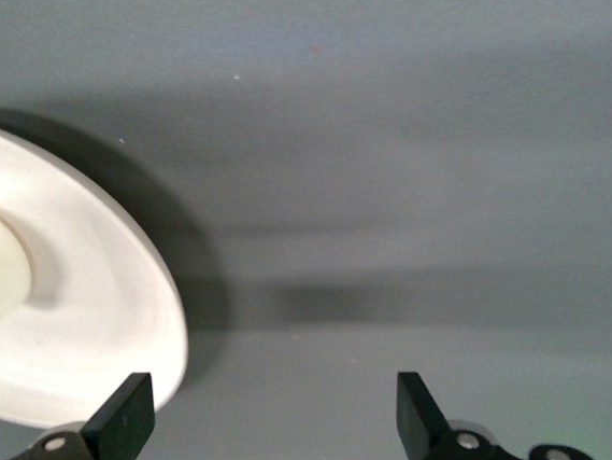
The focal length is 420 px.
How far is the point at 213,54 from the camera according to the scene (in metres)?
0.156

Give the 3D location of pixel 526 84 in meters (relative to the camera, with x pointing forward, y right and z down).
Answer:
(0.154, 0.080, -0.053)

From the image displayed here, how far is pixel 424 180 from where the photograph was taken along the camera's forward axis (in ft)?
0.580

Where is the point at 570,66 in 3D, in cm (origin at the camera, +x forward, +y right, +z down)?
(15.0, 9.4, -5.8)

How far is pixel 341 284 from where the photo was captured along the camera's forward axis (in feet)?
0.686

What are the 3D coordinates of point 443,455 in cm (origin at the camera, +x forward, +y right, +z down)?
(10.0, 3.3, 5.5)

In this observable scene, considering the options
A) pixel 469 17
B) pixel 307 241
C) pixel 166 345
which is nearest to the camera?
pixel 469 17

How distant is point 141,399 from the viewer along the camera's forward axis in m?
0.139

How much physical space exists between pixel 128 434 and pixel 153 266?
78 millimetres

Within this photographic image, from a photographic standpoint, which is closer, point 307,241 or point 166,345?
point 307,241

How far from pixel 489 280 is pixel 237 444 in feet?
0.683

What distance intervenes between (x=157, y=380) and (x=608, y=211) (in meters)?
0.238

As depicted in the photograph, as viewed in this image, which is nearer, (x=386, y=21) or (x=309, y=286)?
(x=386, y=21)

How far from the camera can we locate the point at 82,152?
18.2 cm

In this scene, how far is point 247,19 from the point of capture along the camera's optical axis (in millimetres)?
150

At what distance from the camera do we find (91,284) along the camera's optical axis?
217 mm

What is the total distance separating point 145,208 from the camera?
0.195 metres

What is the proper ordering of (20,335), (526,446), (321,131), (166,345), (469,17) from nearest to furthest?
(469,17), (321,131), (166,345), (20,335), (526,446)

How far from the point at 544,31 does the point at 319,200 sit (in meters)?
0.102

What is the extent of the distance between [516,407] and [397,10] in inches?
9.00

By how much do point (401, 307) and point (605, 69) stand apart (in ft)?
0.422

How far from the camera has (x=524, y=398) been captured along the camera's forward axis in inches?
9.53
